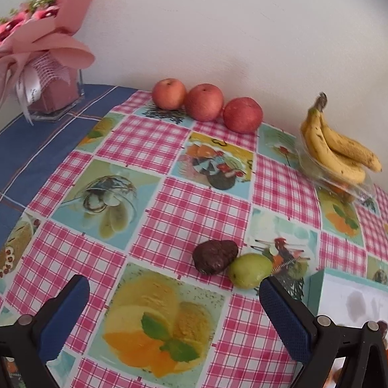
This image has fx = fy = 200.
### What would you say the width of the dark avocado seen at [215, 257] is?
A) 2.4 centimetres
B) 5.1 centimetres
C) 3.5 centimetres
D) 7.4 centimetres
C) 3.5 centimetres

